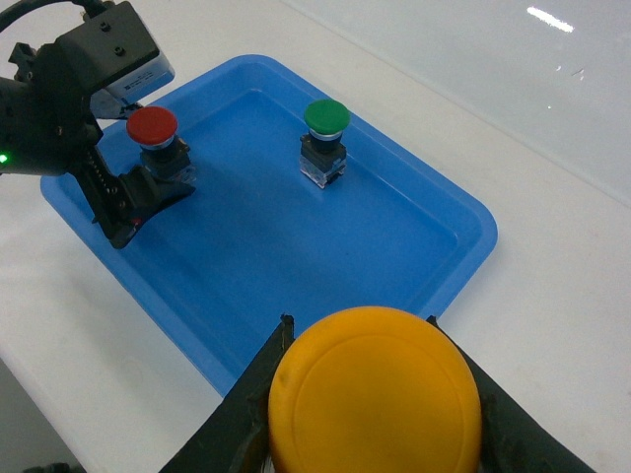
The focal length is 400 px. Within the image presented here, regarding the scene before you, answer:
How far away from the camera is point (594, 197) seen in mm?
405

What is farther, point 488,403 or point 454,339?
point 454,339

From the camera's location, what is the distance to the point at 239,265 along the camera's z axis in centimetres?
32.9

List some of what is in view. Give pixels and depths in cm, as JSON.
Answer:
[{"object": "red button", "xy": [153, 126], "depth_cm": 30.2}, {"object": "yellow button", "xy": [375, 392], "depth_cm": 6.9}]

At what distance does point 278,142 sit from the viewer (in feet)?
1.322

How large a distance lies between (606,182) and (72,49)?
1.587ft

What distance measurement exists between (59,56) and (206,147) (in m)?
0.176

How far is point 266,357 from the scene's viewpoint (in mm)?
80

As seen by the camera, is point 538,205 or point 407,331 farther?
point 538,205

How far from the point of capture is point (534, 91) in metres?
0.422

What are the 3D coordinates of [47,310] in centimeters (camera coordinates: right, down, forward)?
(-21.3, 5.2, 30.2)

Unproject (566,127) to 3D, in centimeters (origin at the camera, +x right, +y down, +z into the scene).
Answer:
(26.0, -12.4, 41.8)

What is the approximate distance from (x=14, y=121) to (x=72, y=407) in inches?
7.42

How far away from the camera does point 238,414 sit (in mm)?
66

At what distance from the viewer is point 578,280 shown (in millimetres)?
350

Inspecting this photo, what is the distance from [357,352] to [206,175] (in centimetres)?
33.6

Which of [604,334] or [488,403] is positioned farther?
[604,334]

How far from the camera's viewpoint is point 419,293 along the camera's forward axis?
0.327 meters
